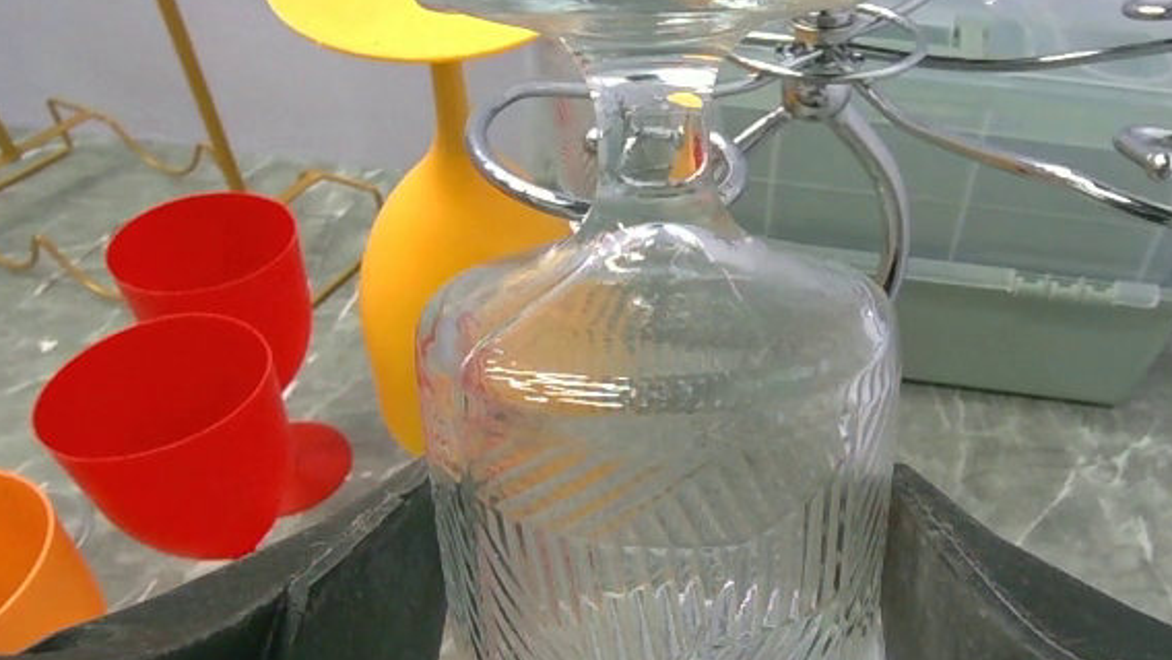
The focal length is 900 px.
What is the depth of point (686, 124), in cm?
10.8
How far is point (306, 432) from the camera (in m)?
0.551
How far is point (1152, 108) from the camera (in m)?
0.479
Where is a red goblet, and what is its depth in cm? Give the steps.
Location: (159, 409)
Edges: (107, 337), (269, 526)
Size in the image = sqrt((269 - 107)**2 + (526 - 337)**2) = 249 px
Physical size ~ 10.3 cm
Depth = focal length * physical size / size in the image = 900 * 10.3 / 249 = 37.2 cm
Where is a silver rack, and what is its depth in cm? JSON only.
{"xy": [822, 67], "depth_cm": 23.7}
